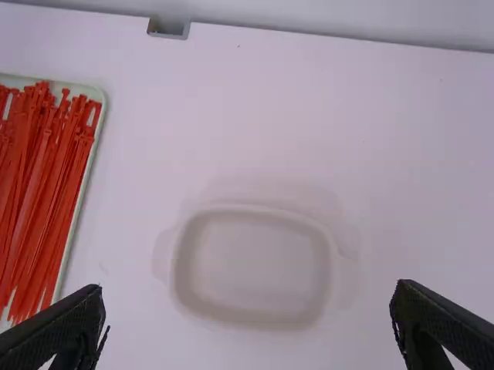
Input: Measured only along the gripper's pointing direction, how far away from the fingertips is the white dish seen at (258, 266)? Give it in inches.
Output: The white dish seen at (258, 266): 9.2 in.
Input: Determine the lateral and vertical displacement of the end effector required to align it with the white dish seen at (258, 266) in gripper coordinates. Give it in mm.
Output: It's 11 mm to the right and 186 mm down.
